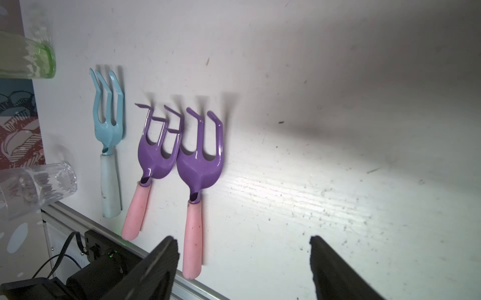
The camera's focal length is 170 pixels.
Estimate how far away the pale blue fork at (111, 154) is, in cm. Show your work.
Actual span ~ 19.9 cm
Edges: (106, 83), (117, 215)
Span in pixels = sqrt((117 - 106)**2 + (215 - 83)**2) = 132 px
Distance from the camera = focal length * actual span / span in pixels = 170 * 19.9 / 132 = 25.6 cm
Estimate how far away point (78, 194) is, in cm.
34.6
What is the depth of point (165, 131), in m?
0.225
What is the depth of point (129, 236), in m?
0.265
